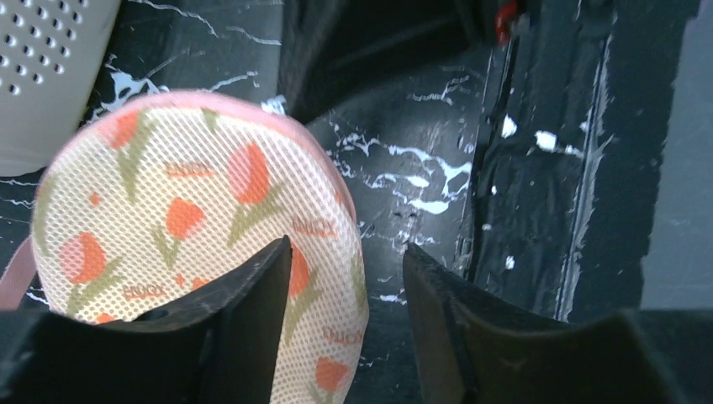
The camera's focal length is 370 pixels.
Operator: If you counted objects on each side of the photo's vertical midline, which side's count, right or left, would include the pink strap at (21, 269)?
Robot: Left
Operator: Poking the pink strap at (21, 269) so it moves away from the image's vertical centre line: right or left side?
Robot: Right
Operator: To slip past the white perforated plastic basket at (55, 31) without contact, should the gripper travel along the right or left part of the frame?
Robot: Right
